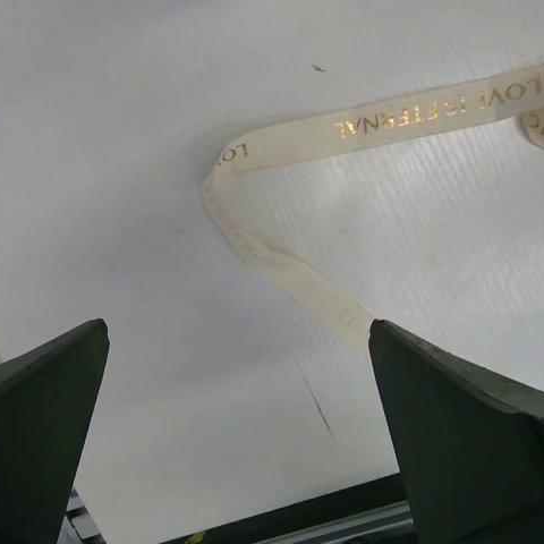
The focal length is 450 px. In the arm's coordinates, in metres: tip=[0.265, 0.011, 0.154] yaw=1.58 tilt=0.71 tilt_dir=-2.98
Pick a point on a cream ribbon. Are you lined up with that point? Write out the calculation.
Cream ribbon: at (527, 93)
Spot straight below the gripper: (267, 263)
Error right in the image ≈ 0.146 m
Error up in the image ≈ 0.101 m
Image right, in the arm's axes = (cos(yaw), sin(yaw)) = (cos(1.58), sin(1.58)) = (-0.009, 1.000)
Image up, in the arm's axes = (-sin(yaw), cos(yaw)) = (-1.000, -0.009)
Move = error right × image right + error up × image up = 0.146 × (-0.009, 1.000) + 0.101 × (-1.000, -0.009) = (-0.102, 0.145) m
Goal = tip + move = (0.265, 0.011) + (-0.102, 0.145) = (0.163, 0.156) m
Length of the move = √((-0.102)² + 0.145²) = 0.177 m
Lined up (within 0.02 m)? 0.177 ≥ 0.02, so no
